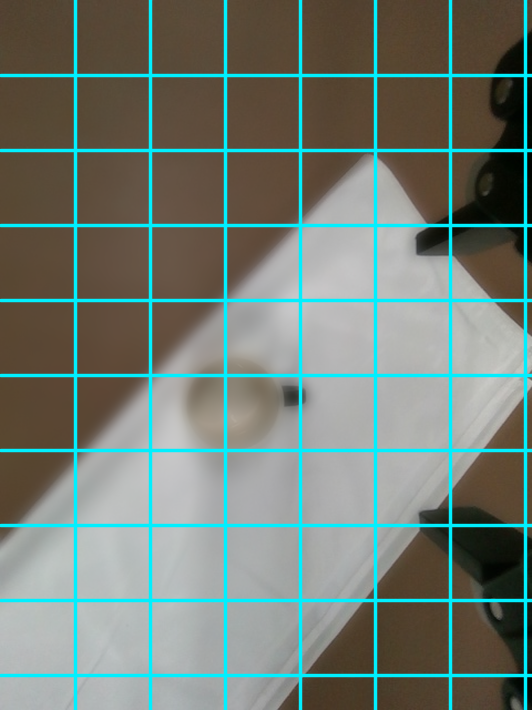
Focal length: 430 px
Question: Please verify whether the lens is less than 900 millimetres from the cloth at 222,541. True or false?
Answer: true

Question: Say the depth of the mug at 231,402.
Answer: 468 millimetres

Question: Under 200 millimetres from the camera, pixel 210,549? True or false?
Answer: false

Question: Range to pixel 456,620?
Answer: 523 millimetres

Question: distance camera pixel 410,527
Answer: 499 millimetres

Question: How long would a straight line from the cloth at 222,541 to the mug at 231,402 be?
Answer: 156 millimetres

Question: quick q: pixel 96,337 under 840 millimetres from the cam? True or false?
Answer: true

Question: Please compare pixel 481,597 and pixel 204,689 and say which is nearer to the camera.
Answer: pixel 481,597

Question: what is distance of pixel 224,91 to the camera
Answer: 450 millimetres

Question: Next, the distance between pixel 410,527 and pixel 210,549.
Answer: 233 millimetres

